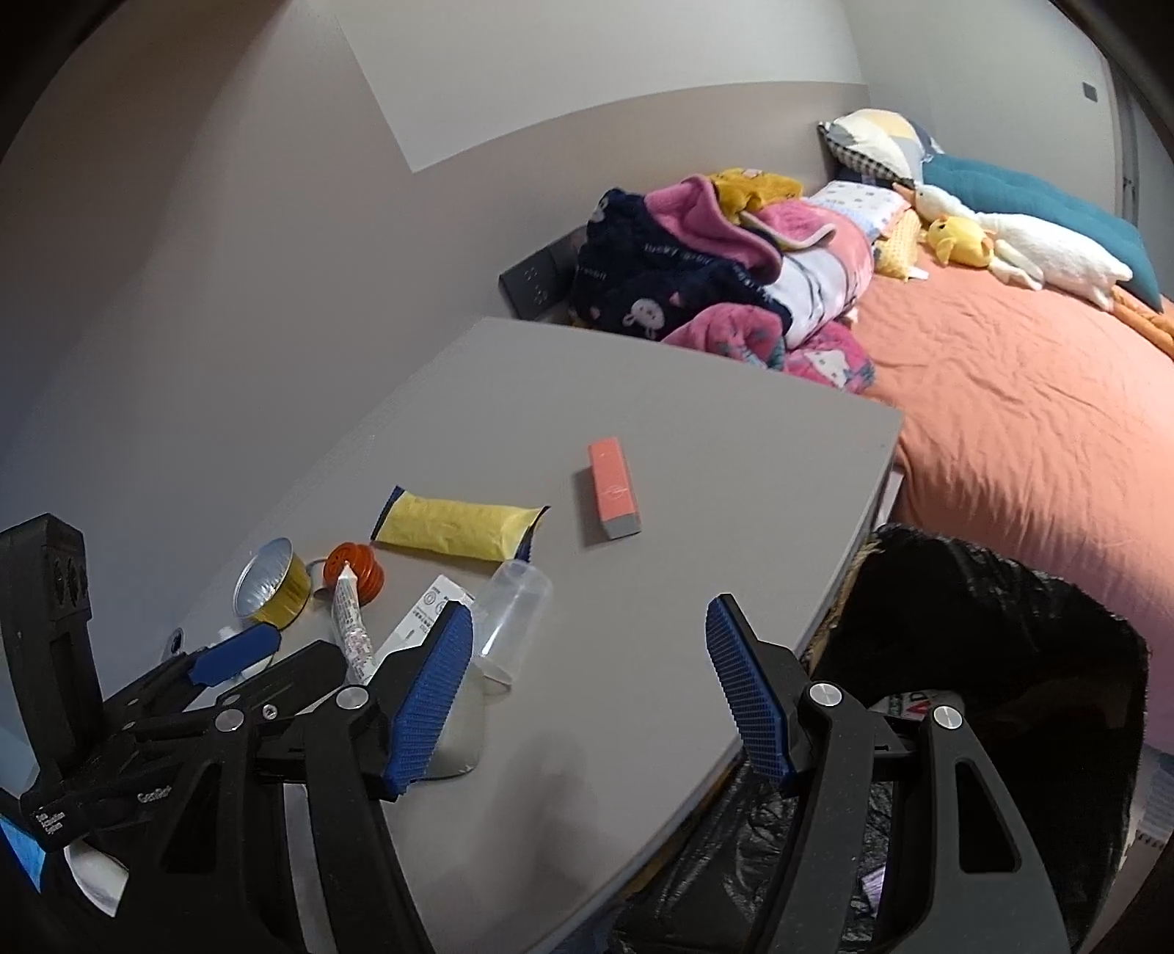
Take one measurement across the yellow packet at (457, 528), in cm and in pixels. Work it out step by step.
True size: about 3.4 cm
Edge pixels: (454, 554), (462, 502)
Size in pixels = sqrt((462 - 454)^2 + (554 - 502)^2) = 53 px
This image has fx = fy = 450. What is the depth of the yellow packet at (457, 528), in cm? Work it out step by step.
Depth = focal length * true size / size in pixels = 450 * 3.4 / 53 = 28.9 cm
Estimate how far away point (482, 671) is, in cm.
22.3
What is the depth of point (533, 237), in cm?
54.3
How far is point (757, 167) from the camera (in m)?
0.837
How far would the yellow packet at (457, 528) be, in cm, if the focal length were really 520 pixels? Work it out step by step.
Depth = focal length * true size / size in pixels = 520 * 3.4 / 53 = 33.4 cm
